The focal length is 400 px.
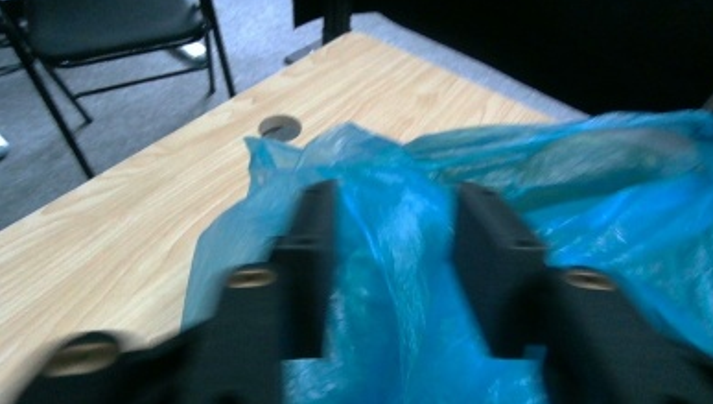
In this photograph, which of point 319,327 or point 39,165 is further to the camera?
point 39,165

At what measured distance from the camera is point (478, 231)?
85mm

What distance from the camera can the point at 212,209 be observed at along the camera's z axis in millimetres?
389

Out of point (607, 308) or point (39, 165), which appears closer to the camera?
point (607, 308)

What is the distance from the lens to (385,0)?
129.7 cm

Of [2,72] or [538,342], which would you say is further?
[2,72]

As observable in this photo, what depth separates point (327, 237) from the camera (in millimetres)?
79

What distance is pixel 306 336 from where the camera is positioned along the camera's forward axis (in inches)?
3.08

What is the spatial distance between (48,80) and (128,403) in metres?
1.789

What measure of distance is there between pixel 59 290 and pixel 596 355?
1.281 ft

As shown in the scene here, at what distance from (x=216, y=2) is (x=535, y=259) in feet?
7.198

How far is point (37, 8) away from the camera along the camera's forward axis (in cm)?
93.2

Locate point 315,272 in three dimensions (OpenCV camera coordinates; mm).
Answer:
(-8, 13, 75)

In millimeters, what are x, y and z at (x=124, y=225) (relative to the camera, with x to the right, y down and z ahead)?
(-215, 22, 370)

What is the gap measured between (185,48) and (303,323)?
5.617 ft

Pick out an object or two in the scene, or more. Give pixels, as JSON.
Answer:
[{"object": "bag", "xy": [614, 192]}]

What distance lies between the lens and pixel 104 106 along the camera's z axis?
1399 millimetres

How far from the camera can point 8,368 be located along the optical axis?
28.7cm
